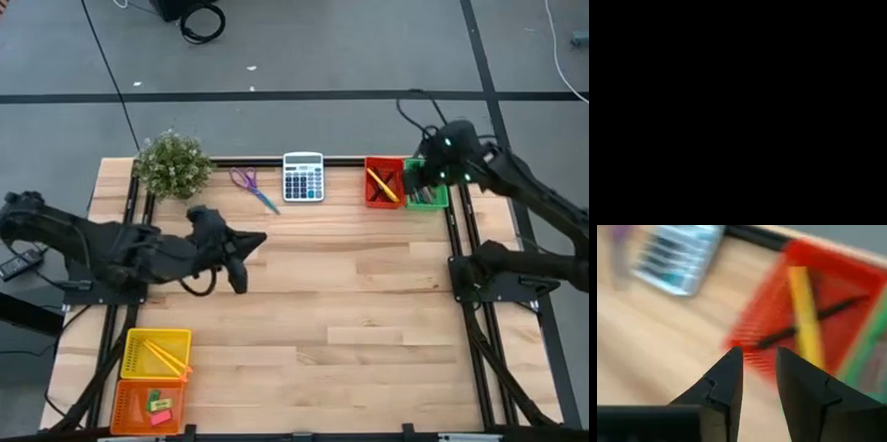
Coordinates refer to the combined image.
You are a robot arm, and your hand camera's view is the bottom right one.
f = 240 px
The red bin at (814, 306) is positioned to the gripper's right.
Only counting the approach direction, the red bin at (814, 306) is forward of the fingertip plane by 17.6 centimetres.
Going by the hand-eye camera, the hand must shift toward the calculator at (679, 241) up.
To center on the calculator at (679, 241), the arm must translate left.
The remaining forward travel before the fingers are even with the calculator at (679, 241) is 29.0 centimetres.
